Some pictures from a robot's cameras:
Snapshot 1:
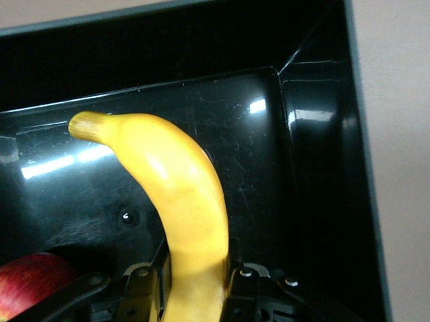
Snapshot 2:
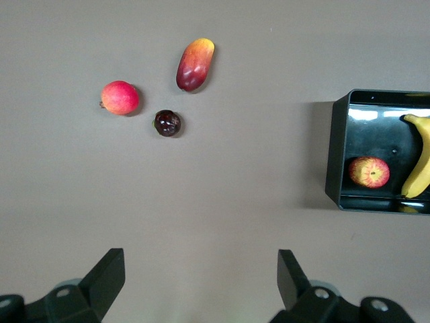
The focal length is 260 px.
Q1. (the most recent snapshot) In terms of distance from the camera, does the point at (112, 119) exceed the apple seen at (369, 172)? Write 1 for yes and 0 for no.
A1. 1

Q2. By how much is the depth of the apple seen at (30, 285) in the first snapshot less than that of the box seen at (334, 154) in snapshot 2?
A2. 39.6 centimetres

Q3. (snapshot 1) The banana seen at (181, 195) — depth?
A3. about 13.0 centimetres

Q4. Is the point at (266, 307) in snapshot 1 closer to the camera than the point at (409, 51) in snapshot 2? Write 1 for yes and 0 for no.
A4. 1

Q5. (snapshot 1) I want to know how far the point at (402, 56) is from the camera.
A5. about 21.8 centimetres

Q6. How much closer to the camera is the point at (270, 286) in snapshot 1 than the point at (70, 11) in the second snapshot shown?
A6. 49.4 centimetres

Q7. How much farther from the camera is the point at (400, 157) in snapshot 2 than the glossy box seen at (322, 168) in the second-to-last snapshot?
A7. 42.8 centimetres

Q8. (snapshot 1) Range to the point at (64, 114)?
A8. about 21.9 centimetres

